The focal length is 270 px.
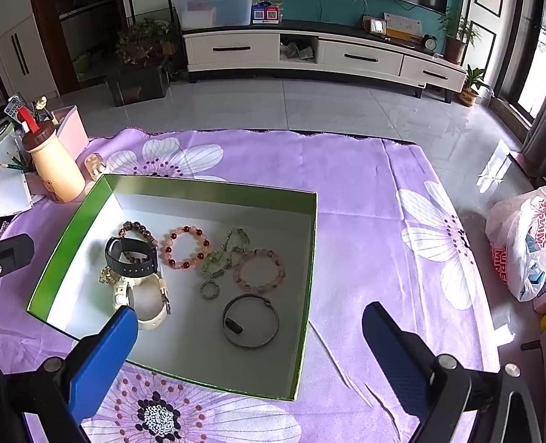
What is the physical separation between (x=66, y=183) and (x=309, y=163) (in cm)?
41.0

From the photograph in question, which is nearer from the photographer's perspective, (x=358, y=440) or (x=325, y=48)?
(x=358, y=440)

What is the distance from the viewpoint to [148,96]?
1.485m

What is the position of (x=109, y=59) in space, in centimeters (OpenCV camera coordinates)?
(-181.0, -188.5, 225.9)

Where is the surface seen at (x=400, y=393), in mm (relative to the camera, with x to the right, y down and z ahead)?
(45, 57, 71)

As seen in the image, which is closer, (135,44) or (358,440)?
(358,440)

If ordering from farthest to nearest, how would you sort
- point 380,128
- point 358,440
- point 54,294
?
point 380,128 → point 54,294 → point 358,440

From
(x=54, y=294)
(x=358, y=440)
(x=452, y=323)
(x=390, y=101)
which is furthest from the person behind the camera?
(x=390, y=101)

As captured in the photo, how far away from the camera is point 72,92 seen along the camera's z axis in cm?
182.8

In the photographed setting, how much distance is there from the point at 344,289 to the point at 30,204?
1.665 feet

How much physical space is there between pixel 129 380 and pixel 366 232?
338 mm

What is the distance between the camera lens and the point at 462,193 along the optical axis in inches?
43.12

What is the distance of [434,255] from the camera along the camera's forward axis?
1.071 ft

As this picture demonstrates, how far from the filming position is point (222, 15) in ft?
4.207

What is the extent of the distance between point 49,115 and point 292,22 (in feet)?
5.619

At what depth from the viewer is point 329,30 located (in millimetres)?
1381

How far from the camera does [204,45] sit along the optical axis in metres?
1.404

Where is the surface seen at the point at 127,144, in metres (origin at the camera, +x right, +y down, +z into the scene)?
(-0.283, -0.154, 0.462)

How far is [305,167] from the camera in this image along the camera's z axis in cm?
42.4

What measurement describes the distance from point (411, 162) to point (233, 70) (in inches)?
61.31

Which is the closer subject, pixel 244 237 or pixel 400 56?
pixel 244 237

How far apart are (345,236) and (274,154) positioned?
0.621 ft

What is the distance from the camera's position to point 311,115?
1.384 m
